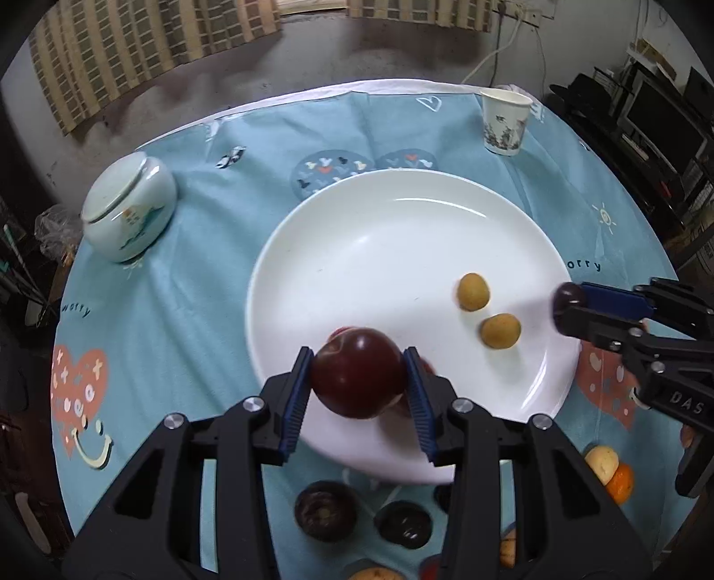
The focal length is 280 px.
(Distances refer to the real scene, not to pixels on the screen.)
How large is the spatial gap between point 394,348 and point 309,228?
0.478ft

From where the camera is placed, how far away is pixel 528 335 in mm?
186

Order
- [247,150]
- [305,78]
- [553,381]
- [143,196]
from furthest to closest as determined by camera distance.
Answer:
1. [305,78]
2. [247,150]
3. [143,196]
4. [553,381]

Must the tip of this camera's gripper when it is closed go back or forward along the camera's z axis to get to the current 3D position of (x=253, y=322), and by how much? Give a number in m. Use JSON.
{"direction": "forward", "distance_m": 0.044}

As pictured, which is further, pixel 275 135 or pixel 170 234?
pixel 275 135

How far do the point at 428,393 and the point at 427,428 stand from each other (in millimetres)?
14

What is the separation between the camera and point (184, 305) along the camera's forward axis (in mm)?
211

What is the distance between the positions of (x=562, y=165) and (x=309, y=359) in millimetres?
428

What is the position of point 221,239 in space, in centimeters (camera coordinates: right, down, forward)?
(-13.4, -4.3, 24.7)

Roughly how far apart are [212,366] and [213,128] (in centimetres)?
39.1

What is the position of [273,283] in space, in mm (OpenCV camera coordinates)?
(-62, 1, 199)

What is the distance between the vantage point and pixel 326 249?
0.749ft

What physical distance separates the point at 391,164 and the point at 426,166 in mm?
41

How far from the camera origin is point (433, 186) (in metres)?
0.24

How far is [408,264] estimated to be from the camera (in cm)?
22.4

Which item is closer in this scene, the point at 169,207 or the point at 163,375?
the point at 163,375

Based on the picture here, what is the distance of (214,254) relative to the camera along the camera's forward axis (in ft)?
0.79

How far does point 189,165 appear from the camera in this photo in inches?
12.33

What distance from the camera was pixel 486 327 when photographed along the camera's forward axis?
0.585 ft

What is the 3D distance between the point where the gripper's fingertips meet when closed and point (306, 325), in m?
0.08

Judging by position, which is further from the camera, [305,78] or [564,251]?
[305,78]

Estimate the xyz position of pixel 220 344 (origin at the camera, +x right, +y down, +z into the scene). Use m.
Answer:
(-0.109, 0.049, 0.197)

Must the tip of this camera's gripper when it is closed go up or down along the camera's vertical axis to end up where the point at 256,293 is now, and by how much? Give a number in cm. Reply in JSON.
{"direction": "up", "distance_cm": 2.7}

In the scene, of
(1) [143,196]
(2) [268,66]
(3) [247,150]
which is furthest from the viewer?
(2) [268,66]

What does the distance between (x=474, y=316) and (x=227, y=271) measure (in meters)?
0.21

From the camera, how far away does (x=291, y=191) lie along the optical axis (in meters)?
0.27

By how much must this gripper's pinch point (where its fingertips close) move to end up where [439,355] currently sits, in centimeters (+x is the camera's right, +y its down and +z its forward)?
(6.0, 1.8, 5.7)
